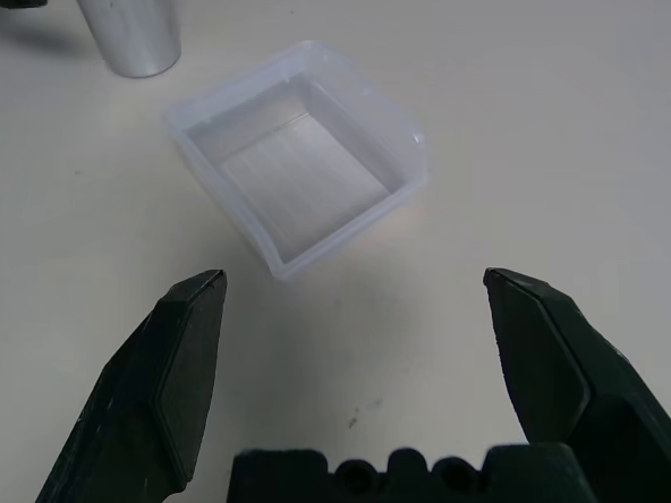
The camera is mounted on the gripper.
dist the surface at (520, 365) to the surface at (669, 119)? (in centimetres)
29.4
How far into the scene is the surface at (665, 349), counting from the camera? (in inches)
8.7
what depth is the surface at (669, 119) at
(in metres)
0.304
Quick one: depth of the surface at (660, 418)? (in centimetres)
7.2
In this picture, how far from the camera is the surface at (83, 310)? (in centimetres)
21.4
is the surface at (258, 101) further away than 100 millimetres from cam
yes
